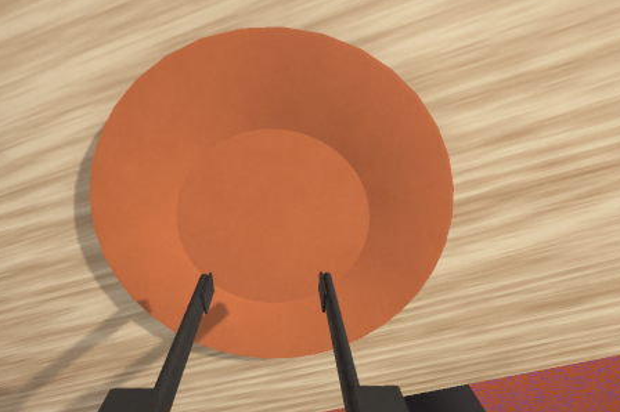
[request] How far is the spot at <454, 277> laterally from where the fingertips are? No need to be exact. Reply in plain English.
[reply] The sideways correction needed to align the end effector with the spot at <454, 277> is 6 in to the right.
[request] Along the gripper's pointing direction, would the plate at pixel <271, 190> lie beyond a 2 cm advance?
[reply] yes
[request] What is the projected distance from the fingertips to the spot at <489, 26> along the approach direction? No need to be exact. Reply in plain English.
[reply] The forward distance from the fingertips along the approach axis to the spot at <489, 26> is 2 in.
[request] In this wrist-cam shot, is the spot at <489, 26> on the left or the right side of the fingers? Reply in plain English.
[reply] Measured against the claw, the spot at <489, 26> lies right.
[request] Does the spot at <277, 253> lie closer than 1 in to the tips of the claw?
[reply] no
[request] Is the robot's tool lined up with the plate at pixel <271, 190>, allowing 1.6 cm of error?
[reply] no
